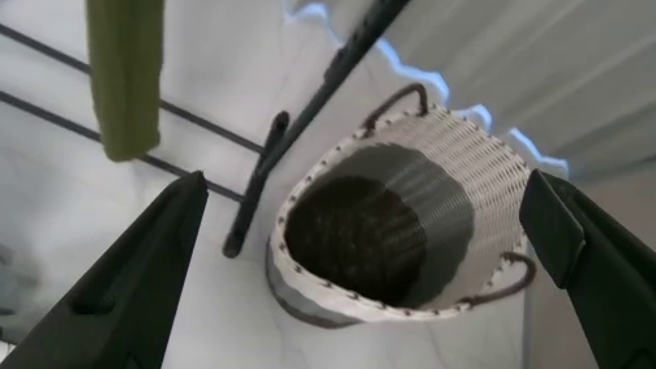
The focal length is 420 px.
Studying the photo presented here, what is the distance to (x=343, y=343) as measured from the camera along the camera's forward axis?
1008 mm

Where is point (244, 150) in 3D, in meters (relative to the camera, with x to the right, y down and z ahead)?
(-0.208, -0.085, 1.060)

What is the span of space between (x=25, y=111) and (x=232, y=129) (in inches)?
17.22

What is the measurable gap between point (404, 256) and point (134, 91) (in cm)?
74.3

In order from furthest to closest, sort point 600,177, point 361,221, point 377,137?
point 600,177, point 361,221, point 377,137

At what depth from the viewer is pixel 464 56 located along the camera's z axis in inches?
51.19

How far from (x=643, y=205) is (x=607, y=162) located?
13.18 inches

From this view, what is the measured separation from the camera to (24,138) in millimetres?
877

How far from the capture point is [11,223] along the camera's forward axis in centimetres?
81.8

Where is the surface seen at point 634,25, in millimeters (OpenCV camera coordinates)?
(756, -392, 1026)

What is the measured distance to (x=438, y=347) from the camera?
3.644 ft

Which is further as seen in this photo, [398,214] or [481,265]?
[398,214]

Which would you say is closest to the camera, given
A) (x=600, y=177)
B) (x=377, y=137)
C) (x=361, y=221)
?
(x=377, y=137)

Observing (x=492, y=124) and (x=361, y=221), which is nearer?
(x=361, y=221)

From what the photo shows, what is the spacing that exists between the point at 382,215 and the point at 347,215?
8.9 cm

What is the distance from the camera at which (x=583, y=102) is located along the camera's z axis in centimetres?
126.3

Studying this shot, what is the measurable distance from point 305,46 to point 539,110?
0.757 m

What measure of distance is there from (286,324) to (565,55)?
3.359ft

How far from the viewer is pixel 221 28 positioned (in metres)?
1.166

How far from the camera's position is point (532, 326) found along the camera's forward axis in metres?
1.253

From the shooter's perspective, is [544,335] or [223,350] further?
[544,335]

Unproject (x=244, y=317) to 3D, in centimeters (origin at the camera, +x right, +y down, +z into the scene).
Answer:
(-18.6, 29.6, 93.5)

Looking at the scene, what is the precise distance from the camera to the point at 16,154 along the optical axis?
0.863 meters
